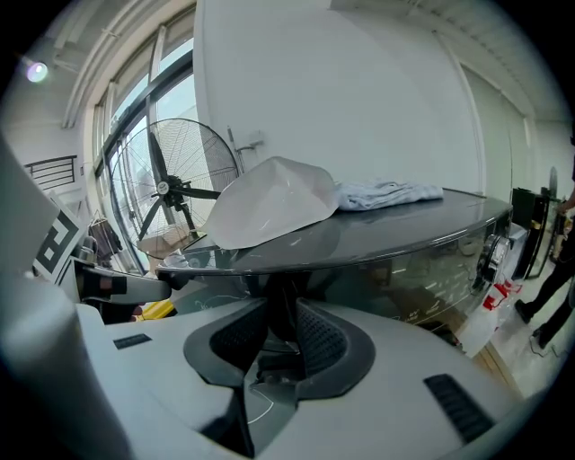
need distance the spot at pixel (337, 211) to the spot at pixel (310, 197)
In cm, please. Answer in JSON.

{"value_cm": 5.6}

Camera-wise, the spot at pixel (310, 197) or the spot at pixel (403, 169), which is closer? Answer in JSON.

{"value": "spot at pixel (310, 197)"}

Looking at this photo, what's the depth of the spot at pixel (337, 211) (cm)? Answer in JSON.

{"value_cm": 19.8}

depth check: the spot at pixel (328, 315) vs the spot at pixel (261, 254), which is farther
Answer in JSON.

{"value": "spot at pixel (261, 254)"}

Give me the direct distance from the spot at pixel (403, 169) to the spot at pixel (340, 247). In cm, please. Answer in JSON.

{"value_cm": 95.3}

